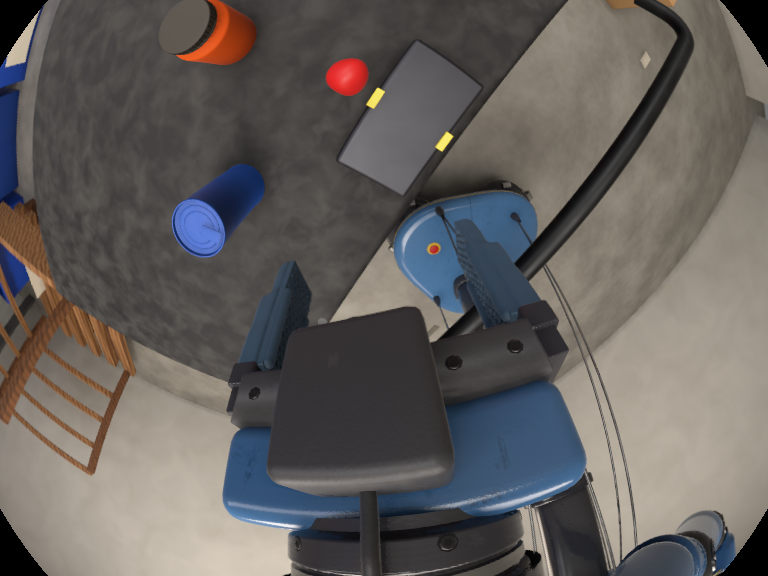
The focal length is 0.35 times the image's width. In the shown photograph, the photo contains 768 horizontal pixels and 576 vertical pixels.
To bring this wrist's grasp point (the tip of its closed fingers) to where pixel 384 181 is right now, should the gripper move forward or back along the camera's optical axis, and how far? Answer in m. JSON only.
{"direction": "forward", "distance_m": 0.150}

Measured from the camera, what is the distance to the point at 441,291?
3.402 feet

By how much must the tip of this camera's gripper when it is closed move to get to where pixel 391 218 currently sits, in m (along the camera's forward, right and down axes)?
(0.210, 0.014, -0.081)

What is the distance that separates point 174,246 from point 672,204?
262.2cm

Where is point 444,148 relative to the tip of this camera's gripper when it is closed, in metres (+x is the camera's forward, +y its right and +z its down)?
(0.149, 0.082, -0.163)

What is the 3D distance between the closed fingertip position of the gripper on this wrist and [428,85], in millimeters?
227

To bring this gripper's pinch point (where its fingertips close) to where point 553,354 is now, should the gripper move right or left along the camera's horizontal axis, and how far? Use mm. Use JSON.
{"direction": "right", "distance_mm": 56}

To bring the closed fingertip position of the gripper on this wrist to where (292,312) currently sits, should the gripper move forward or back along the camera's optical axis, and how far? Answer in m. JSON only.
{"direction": "back", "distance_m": 0.023}

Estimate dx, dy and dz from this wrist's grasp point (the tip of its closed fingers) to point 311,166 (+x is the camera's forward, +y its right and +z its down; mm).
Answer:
(152, -89, -138)

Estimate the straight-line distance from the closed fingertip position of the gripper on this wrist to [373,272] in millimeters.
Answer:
1134

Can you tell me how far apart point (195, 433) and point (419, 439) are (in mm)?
3108

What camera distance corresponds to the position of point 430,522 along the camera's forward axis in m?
0.04

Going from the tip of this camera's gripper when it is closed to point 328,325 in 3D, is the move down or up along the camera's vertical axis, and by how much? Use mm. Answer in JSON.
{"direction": "down", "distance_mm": 25}

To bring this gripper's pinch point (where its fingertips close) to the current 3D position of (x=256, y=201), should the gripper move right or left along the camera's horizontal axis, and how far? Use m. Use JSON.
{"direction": "left", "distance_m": 0.159}

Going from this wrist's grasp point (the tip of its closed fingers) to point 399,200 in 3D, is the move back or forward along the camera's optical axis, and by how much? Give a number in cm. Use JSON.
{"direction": "forward", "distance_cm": 19.3}

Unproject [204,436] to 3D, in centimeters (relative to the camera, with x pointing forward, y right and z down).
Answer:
(201.0, -184.6, 152.8)

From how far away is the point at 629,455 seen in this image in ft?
4.21

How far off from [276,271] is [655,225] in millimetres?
2301

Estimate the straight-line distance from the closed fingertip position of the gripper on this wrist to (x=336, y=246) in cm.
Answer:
24.5

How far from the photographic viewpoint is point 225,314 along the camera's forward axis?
18.10 inches
